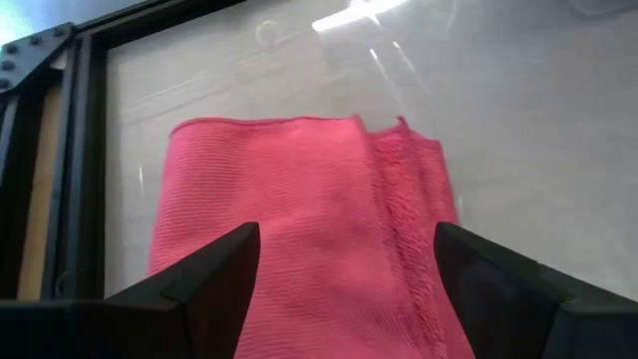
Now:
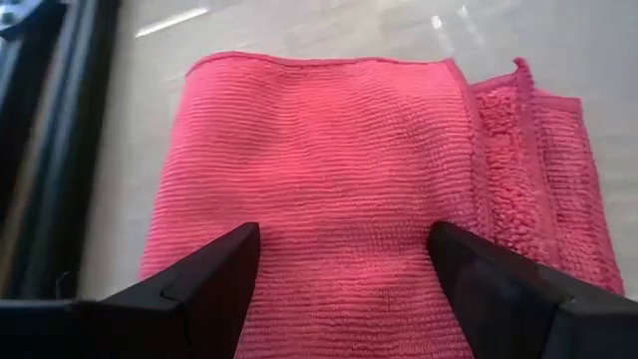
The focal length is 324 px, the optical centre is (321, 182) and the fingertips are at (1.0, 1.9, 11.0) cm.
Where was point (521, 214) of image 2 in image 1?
[409, 212]
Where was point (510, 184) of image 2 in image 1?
[401, 194]
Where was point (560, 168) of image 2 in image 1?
[430, 184]
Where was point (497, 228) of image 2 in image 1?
[396, 222]
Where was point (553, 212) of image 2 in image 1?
[428, 211]
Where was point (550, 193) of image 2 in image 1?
[425, 199]
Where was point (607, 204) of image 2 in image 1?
[459, 205]
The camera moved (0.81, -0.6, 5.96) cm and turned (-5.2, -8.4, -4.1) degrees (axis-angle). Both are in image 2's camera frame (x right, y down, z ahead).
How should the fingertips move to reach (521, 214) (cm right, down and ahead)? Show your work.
In image 1: (409, 212)
Lens distortion: small
With the camera's turn undone = (409, 212) rotated by (5.2, 8.4, 4.1) degrees = (460, 192)
Disparity in x = 460 − 521 = -61 px
Pixels from centre = 460 − 321 = 139 px
Depth = (focal length × move right − pixels from centre × move ahead) ÷ disparity = (324 × 0.81 − 139 × 5.96) ÷ (-61) = (262.44 − 828.44) ÷ (-61) = -566 ÷ (-61) = 9.3 cm
Right of the camera = (x − centre x) × depth ÷ focal length = (521 − 321) × 9.3 ÷ 324 = 5.7 cm
Down from the camera = (y − centre y) × depth ÷ focal length = (214 − 182) × 9.3 ÷ 324 = 0.9 cm
From the fingertips = (right, down, depth) − fingertips = (5.7, 0.9, 9.3) − (1.0, 1.9, 11.0) = (4.7, -1.0, -1.7) cm
Is that point where the fingertips would close? maybe
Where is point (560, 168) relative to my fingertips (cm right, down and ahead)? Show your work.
In image 1: (430, 184)
Lens distortion: small
With the camera's turn undone = (430, 184) rotated by (5.2, 8.4, 4.1) degrees = (487, 164)
Disparity in x = 487 − 560 = -73 px
Pixels from centre = 487 − 321 = 166 px
Depth = (focal length × move right − pixels from centre × move ahead) ÷ disparity = (324 × 0.81 − 166 × 5.96) ÷ (-73) = (262.44 − 989.36) ÷ (-73) = -726.92 ÷ (-73) = 10.0 cm
Right of the camera ≈ 7.5 cm
Down from the camera ≈ -0.5 cm
From the fingertips = (right, down, depth) − fingertips = (7.5, -0.5, 10.0) − (1.0, 1.9, 11.0) = (6.5, -2.4, -1.0) cm
Is that point where the fingertips would close? no
